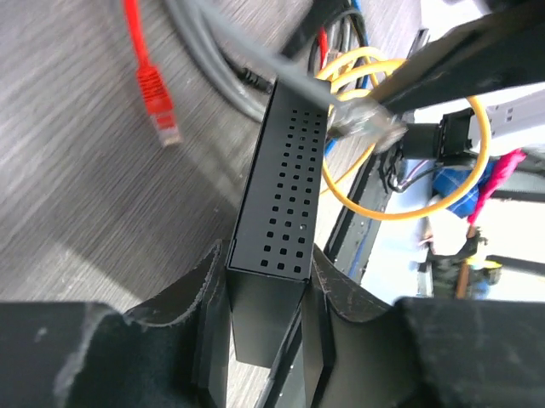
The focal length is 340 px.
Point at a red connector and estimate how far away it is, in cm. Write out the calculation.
Pixel: (159, 106)
Edge pixels: (136, 76), (157, 69)
Size in pixels = sqrt((157 - 136)^2 + (76 - 69)^2) = 22 px
Actual size ≈ 1.1 cm
Depth = focal length * actual size / size in pixels = 340 * 1.1 / 22 = 17.0 cm
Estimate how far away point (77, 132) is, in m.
0.153
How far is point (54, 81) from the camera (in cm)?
14.3
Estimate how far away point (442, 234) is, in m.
0.908
